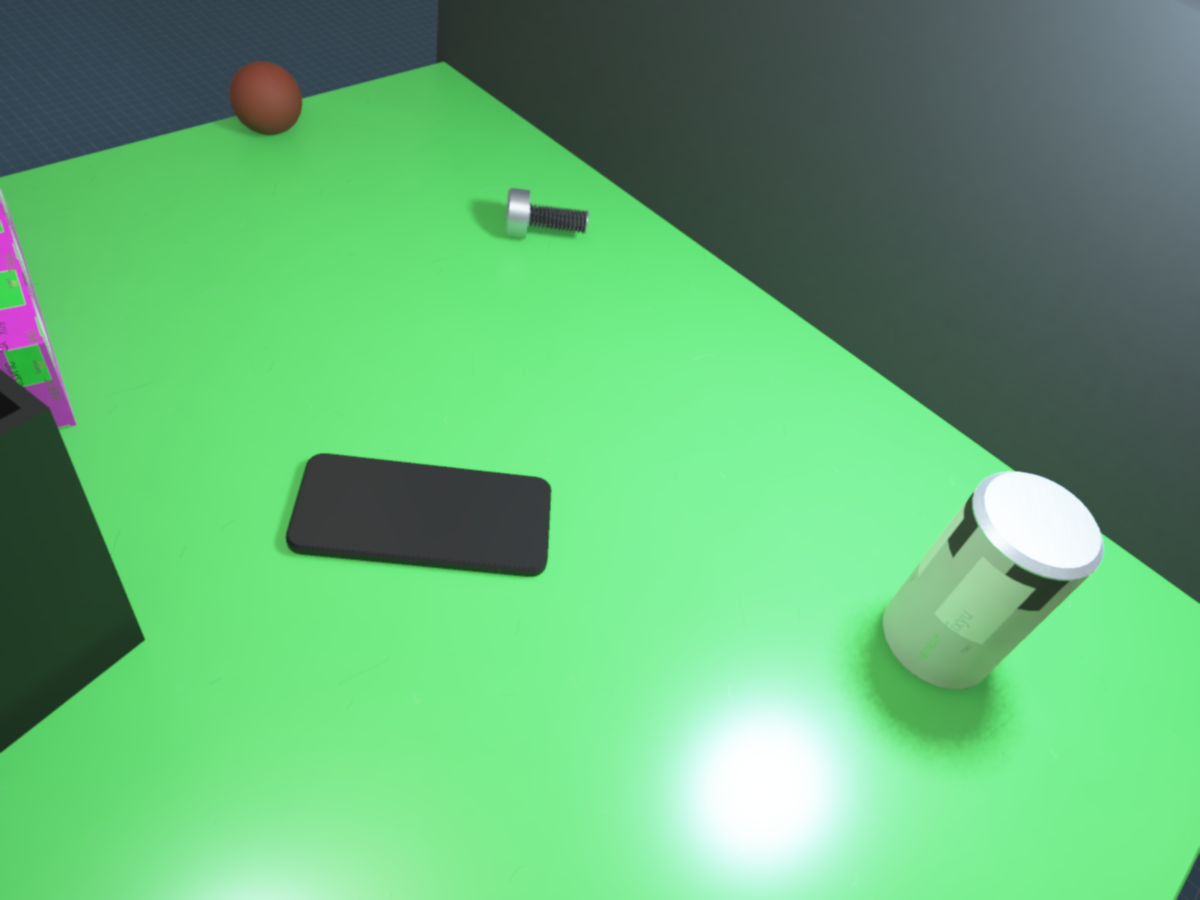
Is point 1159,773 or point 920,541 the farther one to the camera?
point 920,541

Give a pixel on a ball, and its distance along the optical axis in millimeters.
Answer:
(265, 98), 721 millimeters

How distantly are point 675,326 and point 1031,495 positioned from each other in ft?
1.00

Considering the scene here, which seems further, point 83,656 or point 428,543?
point 428,543

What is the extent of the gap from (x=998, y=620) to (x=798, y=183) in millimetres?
354

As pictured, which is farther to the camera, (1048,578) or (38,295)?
(38,295)

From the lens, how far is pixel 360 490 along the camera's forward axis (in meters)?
0.53

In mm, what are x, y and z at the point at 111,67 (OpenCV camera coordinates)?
(-1070, -838, 1983)

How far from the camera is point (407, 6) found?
241.2cm

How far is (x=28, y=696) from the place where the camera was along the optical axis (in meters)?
0.40

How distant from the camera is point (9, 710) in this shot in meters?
0.40

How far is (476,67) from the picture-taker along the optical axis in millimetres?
864

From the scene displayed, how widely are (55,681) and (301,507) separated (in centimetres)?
14.7

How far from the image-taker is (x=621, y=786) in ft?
1.47

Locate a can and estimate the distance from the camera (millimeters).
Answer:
(991, 579), 443 millimeters

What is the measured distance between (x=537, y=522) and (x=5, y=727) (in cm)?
27.5

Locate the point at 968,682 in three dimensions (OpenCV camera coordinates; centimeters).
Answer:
(20.6, 13.0, 50.5)

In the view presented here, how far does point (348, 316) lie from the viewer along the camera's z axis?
0.63 meters

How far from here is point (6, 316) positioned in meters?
0.49
